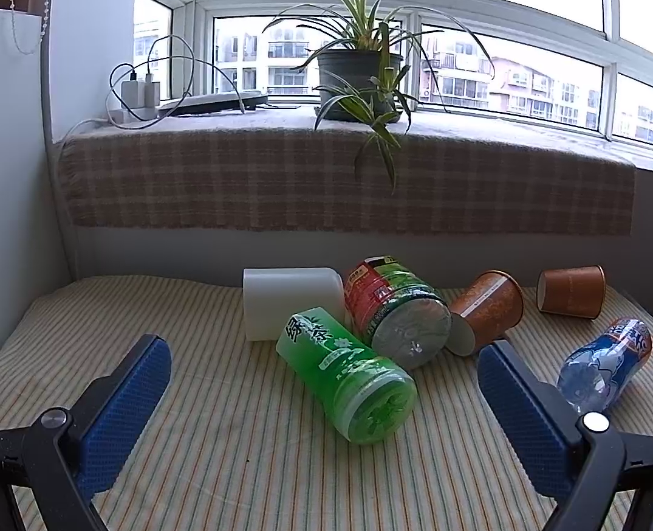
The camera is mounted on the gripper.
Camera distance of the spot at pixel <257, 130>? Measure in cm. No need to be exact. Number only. 43
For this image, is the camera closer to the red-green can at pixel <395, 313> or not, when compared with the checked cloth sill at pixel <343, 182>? yep
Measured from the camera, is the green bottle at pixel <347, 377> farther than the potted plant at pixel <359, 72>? nope
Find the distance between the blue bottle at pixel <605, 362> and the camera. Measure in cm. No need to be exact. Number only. 24
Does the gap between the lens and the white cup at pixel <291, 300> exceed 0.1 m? yep
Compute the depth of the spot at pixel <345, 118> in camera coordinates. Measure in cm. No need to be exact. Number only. 48
